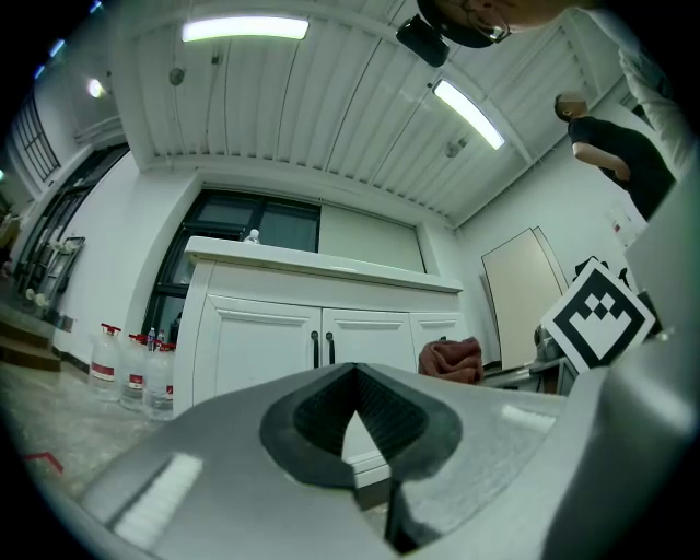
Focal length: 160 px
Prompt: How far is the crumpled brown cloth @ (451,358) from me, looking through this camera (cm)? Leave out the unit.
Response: 13.7

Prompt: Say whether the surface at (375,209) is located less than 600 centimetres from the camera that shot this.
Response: Yes.

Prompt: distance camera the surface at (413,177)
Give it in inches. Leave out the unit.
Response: 86.1

